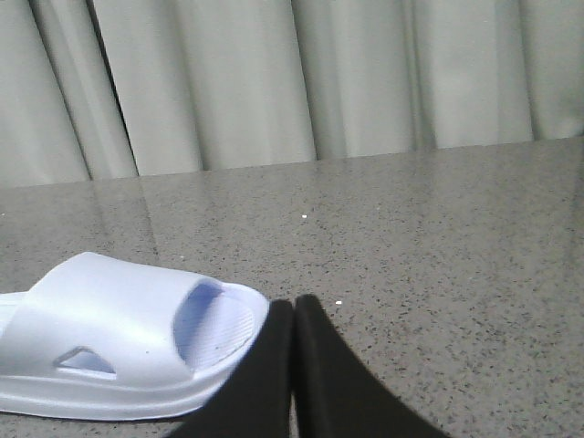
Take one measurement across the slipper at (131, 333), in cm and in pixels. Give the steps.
Actual span: about 9.2 cm
Edges: (127, 419), (136, 264)
Span in pixels = sqrt((136 - 127)^2 + (419 - 264)^2) = 155 px
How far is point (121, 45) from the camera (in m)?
0.59
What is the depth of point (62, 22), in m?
0.58
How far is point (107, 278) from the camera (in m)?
0.26
